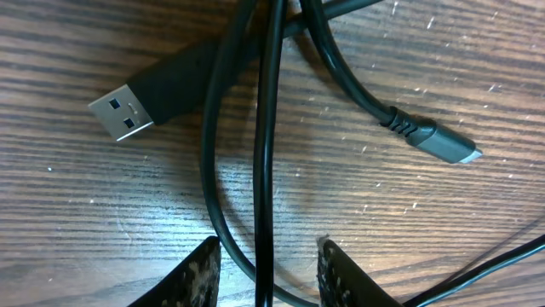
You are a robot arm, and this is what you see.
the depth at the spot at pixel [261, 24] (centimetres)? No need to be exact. Approximately 7 centimetres.
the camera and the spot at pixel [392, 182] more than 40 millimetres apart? Yes.
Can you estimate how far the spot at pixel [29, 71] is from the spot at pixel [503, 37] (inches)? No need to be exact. Approximately 5 inches.
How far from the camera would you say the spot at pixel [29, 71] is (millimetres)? Approximately 71 millimetres.
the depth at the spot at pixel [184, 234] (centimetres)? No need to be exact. Approximately 10 centimetres.
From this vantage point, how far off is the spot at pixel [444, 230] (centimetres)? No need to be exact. Approximately 13 centimetres.
